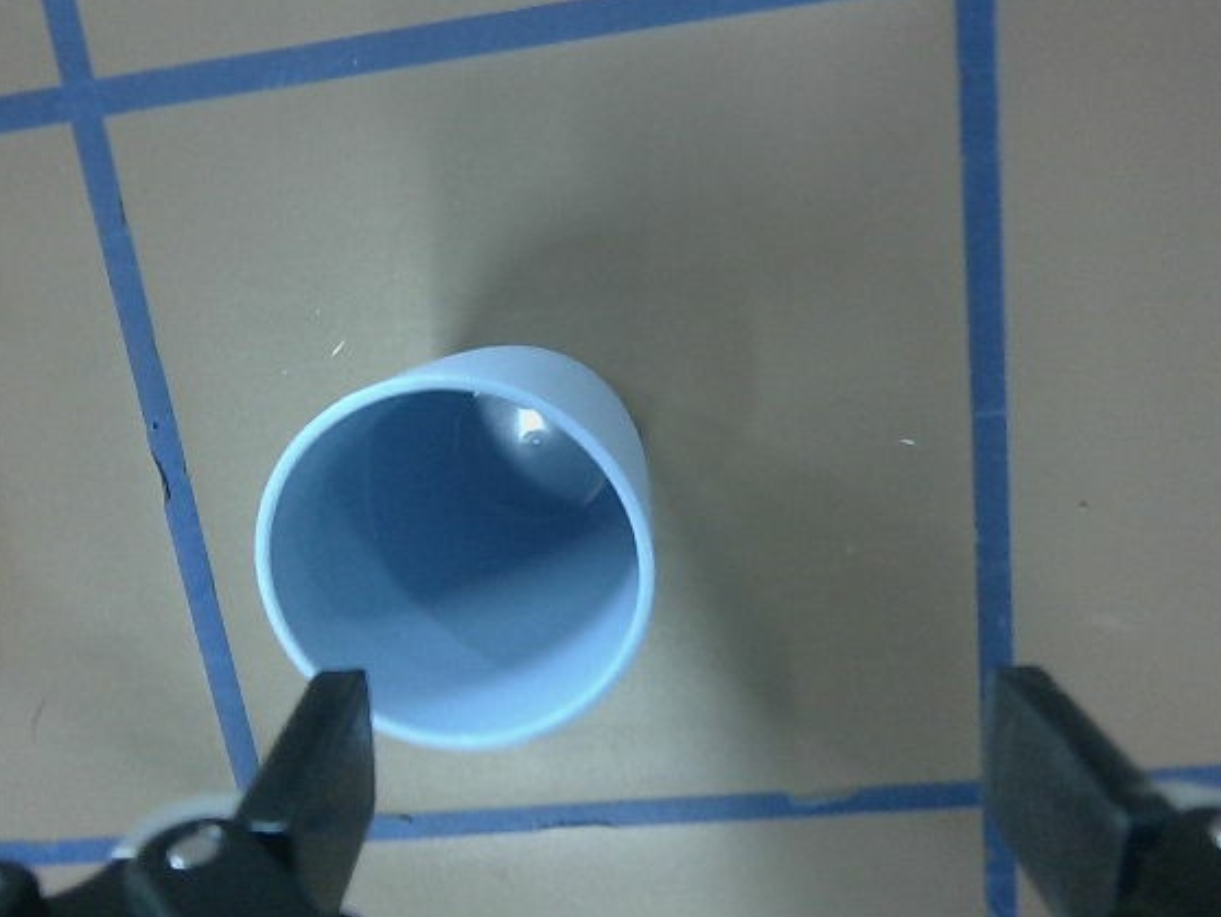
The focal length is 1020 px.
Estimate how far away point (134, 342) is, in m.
0.30
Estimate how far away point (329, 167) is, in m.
0.28
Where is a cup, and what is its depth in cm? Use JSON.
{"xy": [456, 532], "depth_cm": 28.4}
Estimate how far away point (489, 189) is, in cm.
28.2
